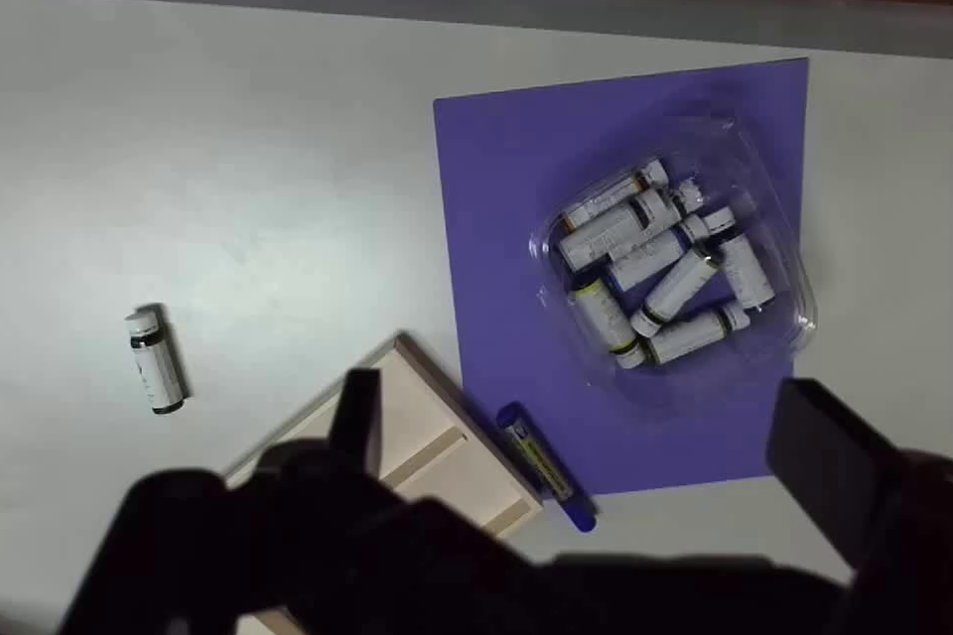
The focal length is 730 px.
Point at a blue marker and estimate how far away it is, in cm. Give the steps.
Pixel: (545, 464)
Opposite edges: (503, 408), (594, 525)
Size in pixels = sqrt((594 - 503)**2 + (525 - 408)**2) = 148 px
Physical size ~ 12.6 cm
Depth = focal length * physical size / size in pixels = 730 * 12.6 / 148 = 62.1 cm
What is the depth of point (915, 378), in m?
0.581
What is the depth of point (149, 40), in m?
0.492
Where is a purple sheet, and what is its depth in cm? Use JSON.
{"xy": [500, 186], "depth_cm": 52.7}
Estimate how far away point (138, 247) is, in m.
0.539
